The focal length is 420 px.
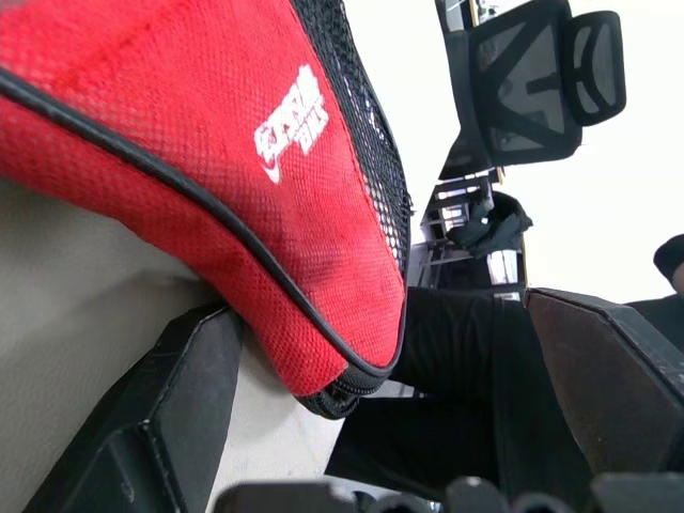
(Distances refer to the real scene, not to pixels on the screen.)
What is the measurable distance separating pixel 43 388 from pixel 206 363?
2.7cm

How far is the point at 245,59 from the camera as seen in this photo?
0.081 m

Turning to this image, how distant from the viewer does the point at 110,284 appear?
8.0 cm

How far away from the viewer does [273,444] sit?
0.118 metres

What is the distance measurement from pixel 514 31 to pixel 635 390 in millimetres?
1066

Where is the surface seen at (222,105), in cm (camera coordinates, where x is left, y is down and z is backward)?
(2.1, -2.7, -7.3)

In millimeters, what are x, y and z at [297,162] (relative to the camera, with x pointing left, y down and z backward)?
(10, -22, -96)

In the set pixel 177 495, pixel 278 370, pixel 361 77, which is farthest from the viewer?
pixel 361 77

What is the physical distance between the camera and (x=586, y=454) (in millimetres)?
79

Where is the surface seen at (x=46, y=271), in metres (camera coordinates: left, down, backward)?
(0.050, 0.002, -0.070)

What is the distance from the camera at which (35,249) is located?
2.71 inches

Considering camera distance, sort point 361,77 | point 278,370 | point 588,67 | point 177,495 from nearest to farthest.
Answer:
point 177,495 < point 278,370 < point 361,77 < point 588,67

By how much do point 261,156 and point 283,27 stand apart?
0.040 metres

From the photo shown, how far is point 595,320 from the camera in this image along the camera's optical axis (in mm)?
76

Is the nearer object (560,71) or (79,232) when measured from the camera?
(79,232)

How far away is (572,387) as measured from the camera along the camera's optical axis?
0.273 feet

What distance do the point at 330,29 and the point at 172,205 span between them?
125 millimetres

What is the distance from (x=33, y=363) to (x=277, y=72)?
0.073 metres

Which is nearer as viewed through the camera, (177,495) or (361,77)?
(177,495)

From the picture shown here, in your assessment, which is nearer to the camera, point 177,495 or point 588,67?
point 177,495

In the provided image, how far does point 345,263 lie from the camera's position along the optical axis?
114 millimetres

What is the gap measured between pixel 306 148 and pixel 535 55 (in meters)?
1.033

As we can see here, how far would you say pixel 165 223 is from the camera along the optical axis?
0.064 metres
